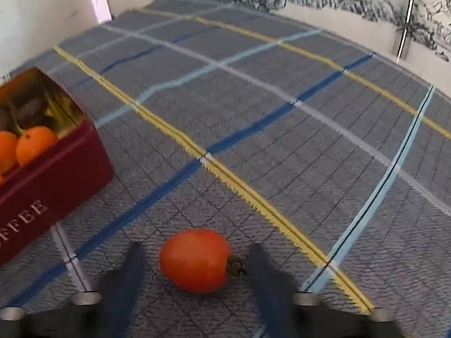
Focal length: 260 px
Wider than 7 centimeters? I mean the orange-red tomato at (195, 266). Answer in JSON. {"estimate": false}
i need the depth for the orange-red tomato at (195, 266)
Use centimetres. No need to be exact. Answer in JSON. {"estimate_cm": 11}
